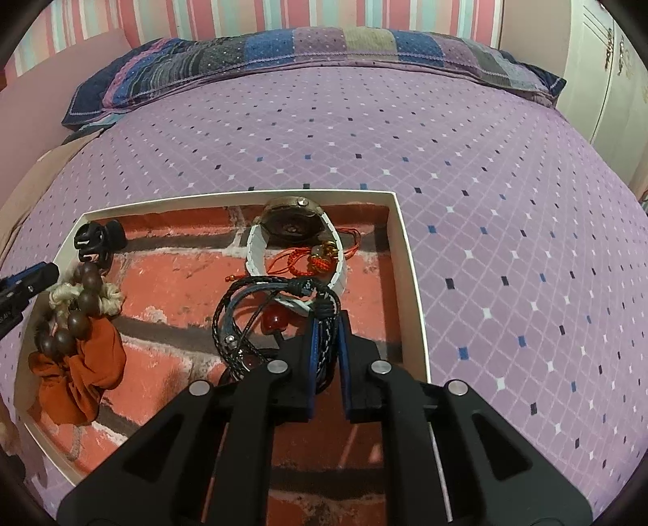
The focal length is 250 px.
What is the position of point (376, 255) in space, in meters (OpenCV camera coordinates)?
(0.038, -0.001, 0.174)

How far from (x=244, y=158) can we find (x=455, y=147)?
266mm

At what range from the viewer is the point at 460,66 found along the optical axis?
0.571 metres

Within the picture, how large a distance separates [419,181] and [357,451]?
0.231m

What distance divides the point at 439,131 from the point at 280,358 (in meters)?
0.357

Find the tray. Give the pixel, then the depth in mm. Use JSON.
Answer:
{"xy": [400, 226], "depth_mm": 148}

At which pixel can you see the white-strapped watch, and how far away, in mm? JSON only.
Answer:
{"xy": [295, 239], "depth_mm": 170}

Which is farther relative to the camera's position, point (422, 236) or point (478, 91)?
point (478, 91)

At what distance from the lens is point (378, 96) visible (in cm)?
39.0

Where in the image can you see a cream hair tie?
[67, 293]

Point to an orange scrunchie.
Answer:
(81,368)

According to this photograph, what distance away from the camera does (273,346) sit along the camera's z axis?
138 millimetres

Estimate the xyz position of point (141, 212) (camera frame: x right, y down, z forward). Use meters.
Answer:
(-0.169, -0.042, 0.186)

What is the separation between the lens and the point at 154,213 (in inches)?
7.36

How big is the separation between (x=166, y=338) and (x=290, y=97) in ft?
1.441

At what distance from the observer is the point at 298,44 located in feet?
1.851

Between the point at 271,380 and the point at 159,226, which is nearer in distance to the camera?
the point at 271,380

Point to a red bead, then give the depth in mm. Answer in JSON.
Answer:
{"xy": [273, 319], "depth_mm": 146}

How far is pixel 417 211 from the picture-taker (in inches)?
8.01

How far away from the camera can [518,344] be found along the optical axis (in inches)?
5.01

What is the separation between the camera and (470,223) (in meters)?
0.194

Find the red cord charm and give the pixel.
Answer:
(319, 259)

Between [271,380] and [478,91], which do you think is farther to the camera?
[478,91]
